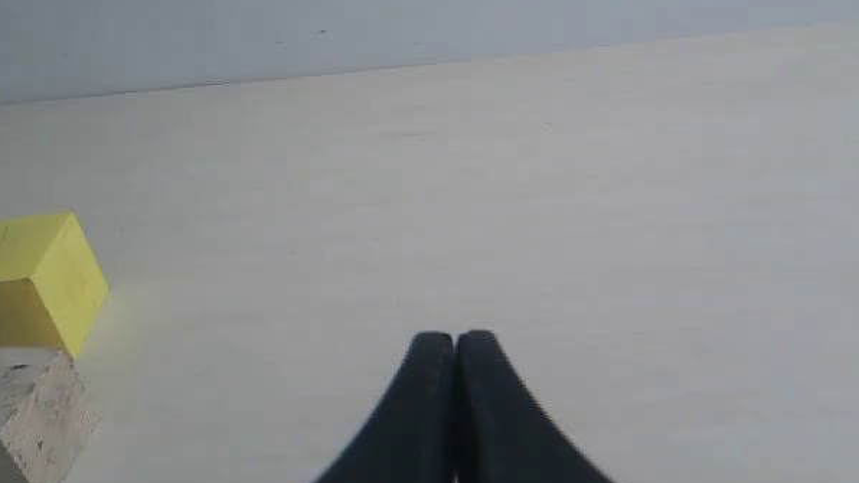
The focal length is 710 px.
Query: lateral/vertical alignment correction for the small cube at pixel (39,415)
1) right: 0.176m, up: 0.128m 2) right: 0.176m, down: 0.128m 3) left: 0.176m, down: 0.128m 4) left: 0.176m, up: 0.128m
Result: 3)
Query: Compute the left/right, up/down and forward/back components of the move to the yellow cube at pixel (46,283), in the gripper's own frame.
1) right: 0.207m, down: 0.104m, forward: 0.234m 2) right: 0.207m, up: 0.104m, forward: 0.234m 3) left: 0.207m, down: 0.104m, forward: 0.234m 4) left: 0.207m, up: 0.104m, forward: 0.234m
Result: 3)
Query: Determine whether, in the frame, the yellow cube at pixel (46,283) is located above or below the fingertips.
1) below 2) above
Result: 2)
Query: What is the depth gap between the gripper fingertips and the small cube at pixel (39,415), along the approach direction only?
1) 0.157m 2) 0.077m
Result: 1)
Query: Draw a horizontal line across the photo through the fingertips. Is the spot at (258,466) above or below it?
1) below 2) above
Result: 1)
